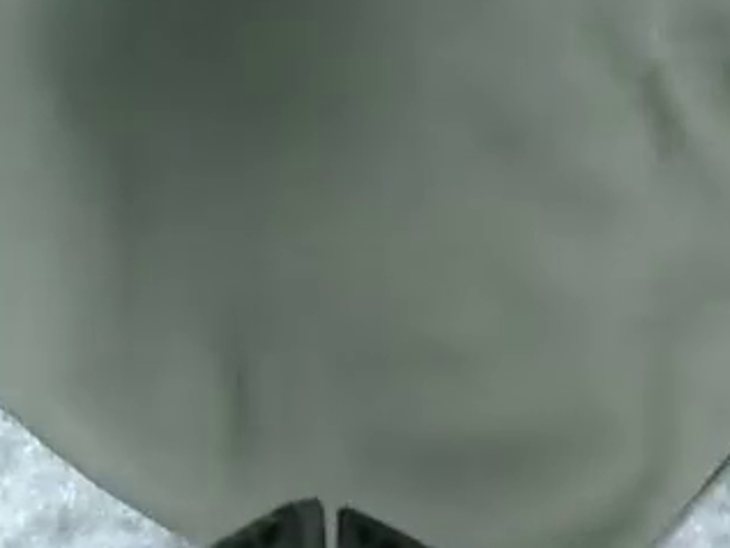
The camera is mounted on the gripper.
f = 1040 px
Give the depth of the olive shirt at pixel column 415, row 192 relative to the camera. 18.7 cm
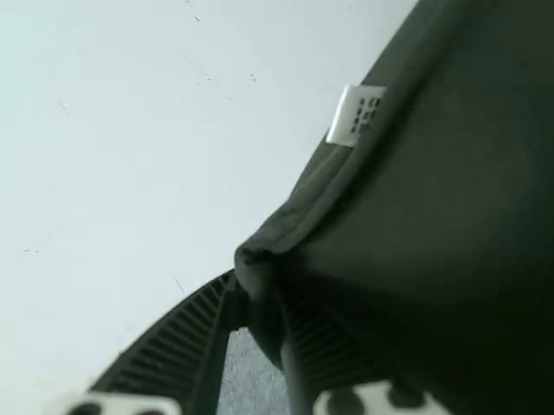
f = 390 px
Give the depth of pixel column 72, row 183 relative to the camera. 28.2 cm
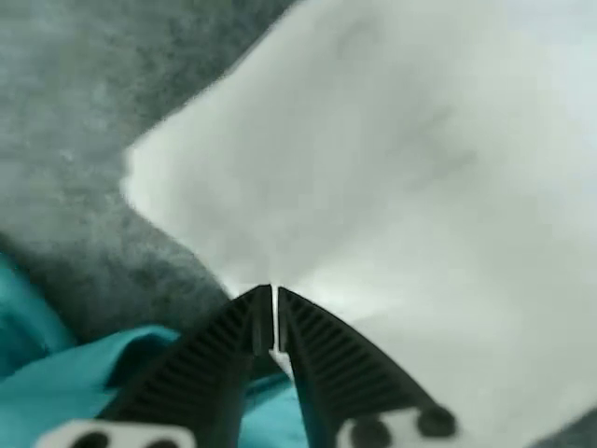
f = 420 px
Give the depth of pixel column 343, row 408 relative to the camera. 8.3 cm
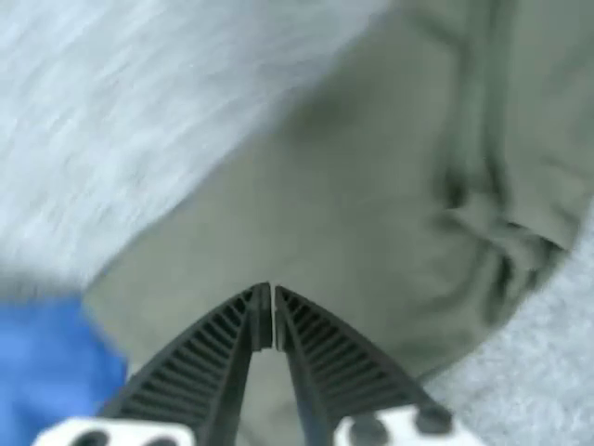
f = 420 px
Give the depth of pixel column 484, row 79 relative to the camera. 20.1 cm
